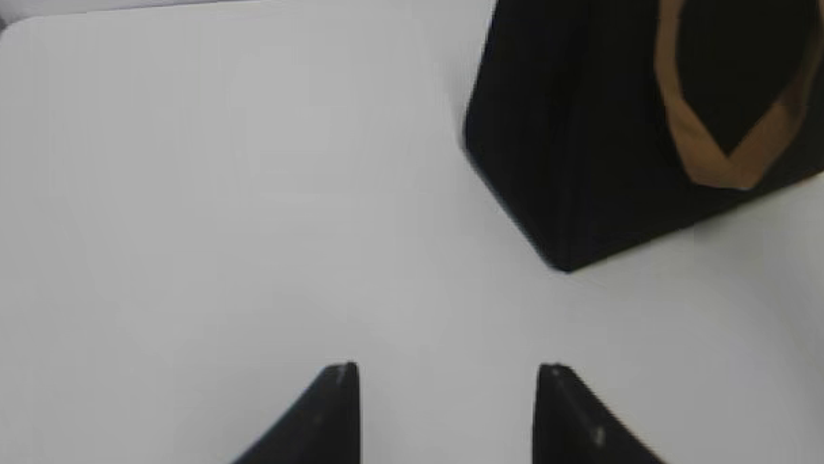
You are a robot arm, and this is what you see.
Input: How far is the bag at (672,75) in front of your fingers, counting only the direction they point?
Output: About 28.0 centimeters.
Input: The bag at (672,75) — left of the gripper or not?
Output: No
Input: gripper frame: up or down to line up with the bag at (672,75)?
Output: Up.
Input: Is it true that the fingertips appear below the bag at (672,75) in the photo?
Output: Yes.
